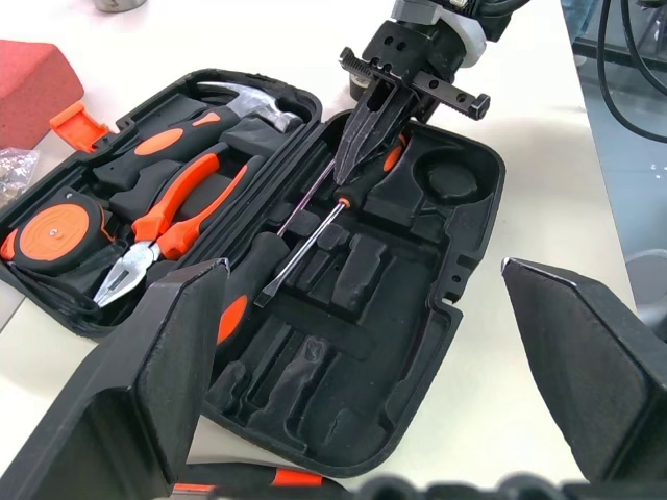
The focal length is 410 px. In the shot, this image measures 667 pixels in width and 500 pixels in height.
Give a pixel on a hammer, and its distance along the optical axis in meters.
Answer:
[250, 98], 0.342 meters

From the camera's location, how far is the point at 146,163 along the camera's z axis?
301 millimetres

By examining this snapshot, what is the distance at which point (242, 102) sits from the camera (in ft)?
1.116

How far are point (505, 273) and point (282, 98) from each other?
0.290 metres

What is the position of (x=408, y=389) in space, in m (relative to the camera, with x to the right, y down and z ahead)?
(0.036, 0.067, 0.201)

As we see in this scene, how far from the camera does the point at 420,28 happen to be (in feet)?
0.849

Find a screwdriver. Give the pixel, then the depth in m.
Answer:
[355, 193], 0.285 m

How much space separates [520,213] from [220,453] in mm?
250

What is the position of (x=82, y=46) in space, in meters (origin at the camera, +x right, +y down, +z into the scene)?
(-0.282, -0.231, 0.457)

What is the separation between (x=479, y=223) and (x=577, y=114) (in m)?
0.184

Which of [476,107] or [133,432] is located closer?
[133,432]

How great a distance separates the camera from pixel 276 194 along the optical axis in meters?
0.284

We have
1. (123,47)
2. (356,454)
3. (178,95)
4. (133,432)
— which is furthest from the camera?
(123,47)

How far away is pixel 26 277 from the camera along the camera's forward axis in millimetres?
246

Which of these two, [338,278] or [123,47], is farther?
[123,47]

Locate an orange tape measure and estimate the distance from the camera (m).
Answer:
[52,231], 0.261 m

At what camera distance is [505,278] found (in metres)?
0.102

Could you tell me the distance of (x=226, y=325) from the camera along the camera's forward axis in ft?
0.741

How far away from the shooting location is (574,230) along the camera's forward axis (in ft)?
0.939
